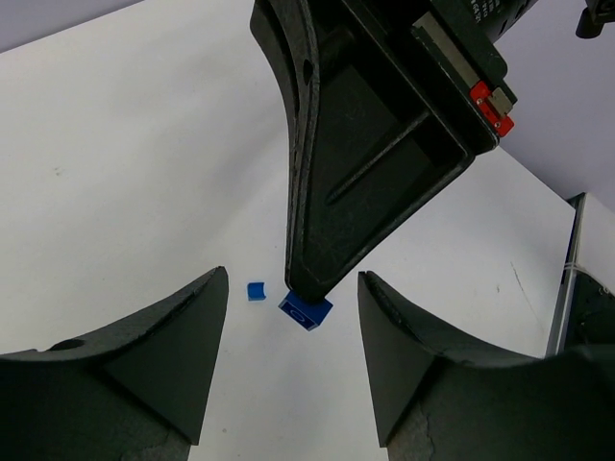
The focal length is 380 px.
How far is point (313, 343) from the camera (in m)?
0.369
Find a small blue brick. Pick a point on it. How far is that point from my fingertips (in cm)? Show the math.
Where the fingertips would meet: pixel (291, 277), depth ≈ 14.9 cm
Small blue brick: pixel (306, 312), depth ≈ 13.4 cm
Ahead = object depth − fingertip depth = 13.4 − 14.9 = -1.5 cm
Right of the fingertips ≈ 0.6 cm
Down from the fingertips ≈ 1.1 cm
Straight-line distance = √(ahead² + right² + down²) = √((-1.5)² + 0.6² + 1.1²) = 2.0 cm
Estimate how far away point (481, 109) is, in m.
0.123
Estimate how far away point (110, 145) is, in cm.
38.4
